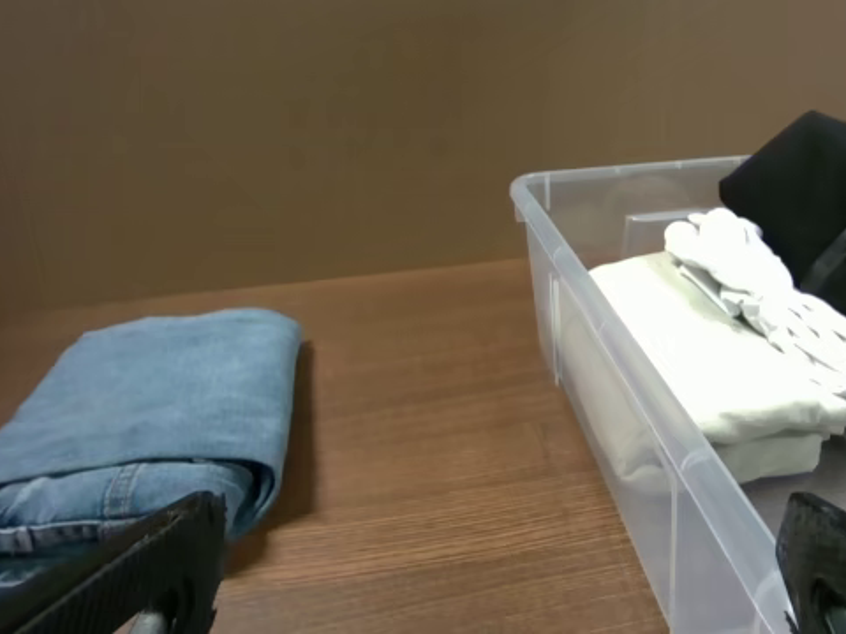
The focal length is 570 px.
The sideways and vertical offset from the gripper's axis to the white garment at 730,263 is 5.8 inches right and 2.5 inches down.
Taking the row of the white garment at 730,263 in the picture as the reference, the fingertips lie below it.
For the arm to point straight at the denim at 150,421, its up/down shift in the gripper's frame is 5.0 inches down.
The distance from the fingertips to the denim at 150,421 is 12.4 inches.
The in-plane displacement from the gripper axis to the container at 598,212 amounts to 2.7 inches right and 1.9 inches down.
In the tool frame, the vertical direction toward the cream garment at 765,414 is down.
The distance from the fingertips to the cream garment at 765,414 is 9.2 inches.
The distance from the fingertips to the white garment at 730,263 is 13.0 inches.
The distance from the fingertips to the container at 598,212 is 14.7 inches.
